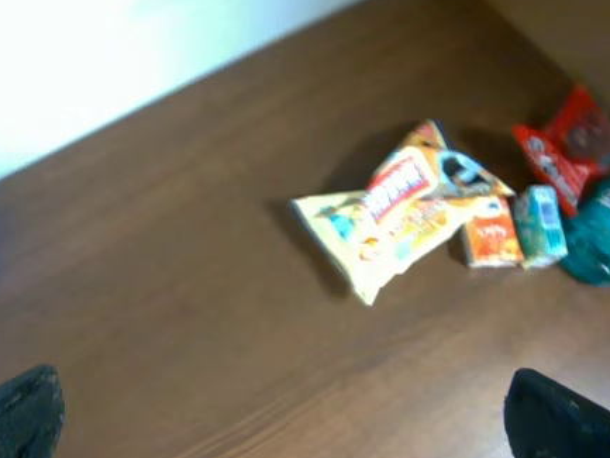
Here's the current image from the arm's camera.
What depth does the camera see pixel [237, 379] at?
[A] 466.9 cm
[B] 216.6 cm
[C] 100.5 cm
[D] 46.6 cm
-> [D] 46.6 cm
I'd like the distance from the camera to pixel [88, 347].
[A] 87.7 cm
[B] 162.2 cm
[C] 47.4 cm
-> [C] 47.4 cm
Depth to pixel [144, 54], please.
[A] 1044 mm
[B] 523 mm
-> [B] 523 mm
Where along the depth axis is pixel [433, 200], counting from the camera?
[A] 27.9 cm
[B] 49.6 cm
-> [B] 49.6 cm
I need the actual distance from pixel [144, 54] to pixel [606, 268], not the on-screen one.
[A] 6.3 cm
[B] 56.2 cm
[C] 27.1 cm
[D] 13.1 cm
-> [B] 56.2 cm
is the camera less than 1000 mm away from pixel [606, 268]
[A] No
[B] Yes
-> [B] Yes
